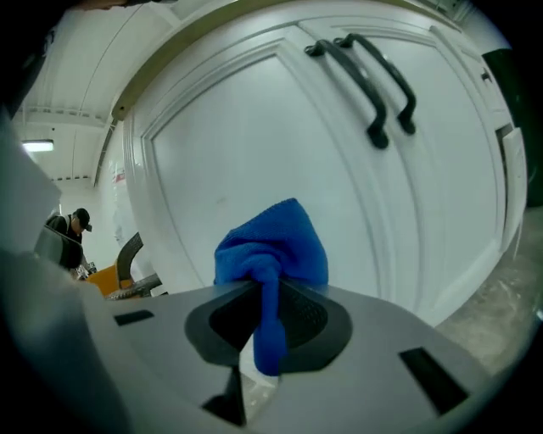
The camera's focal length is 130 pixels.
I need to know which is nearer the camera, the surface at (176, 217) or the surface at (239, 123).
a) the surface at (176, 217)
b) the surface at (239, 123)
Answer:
b)
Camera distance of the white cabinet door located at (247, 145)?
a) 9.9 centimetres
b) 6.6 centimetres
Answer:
a)
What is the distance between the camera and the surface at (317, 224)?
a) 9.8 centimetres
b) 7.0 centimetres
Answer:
a)
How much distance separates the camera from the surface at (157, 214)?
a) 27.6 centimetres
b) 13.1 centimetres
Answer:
b)
